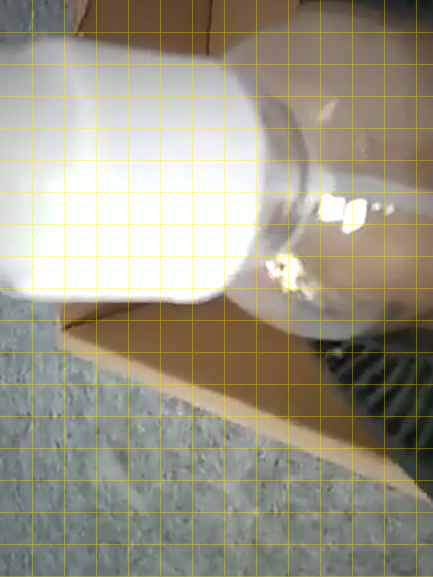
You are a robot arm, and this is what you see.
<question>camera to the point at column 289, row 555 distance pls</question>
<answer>~21.7 cm</answer>
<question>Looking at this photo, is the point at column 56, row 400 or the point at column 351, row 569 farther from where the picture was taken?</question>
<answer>the point at column 56, row 400</answer>
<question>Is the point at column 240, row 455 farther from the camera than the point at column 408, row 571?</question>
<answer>yes</answer>
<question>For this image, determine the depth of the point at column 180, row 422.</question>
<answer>~23.7 cm</answer>
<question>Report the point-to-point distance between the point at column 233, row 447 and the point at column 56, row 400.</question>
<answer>~8.4 cm</answer>
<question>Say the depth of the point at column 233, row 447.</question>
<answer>~22.6 cm</answer>
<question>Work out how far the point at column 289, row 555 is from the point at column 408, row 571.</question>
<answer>~3.6 cm</answer>
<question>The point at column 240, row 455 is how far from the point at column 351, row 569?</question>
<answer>~4.3 cm</answer>
